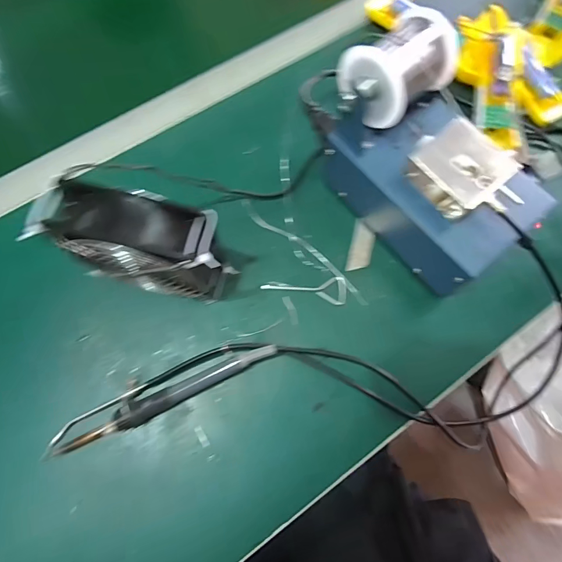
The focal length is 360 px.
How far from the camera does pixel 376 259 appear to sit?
37.6 centimetres

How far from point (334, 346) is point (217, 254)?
14.8 cm

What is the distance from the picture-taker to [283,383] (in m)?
0.34

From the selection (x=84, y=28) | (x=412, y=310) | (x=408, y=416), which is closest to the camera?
(x=408, y=416)

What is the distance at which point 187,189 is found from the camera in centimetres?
37.4

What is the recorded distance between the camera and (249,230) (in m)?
0.38

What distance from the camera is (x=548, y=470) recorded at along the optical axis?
71.3cm

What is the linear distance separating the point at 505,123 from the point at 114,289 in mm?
431

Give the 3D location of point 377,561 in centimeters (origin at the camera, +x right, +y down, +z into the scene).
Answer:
(9.0, 26.3, 34.1)

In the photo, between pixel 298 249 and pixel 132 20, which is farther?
pixel 132 20

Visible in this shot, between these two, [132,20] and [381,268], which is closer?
[381,268]

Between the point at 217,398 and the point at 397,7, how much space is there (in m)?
0.49

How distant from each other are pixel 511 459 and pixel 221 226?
33.48 inches

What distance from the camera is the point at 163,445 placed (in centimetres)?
32.5

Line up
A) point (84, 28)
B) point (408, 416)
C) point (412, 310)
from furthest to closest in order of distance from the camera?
point (84, 28) > point (412, 310) > point (408, 416)

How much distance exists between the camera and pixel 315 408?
337 millimetres

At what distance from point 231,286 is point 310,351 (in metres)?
0.10

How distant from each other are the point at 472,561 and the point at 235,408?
0.27 meters

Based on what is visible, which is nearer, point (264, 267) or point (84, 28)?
point (264, 267)

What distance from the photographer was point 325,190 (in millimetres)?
392

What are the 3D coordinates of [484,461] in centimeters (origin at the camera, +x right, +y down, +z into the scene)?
(51.8, 45.7, 92.6)

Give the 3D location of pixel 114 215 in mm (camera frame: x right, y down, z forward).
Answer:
(-118, -46, 259)

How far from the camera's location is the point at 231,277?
1.206 ft
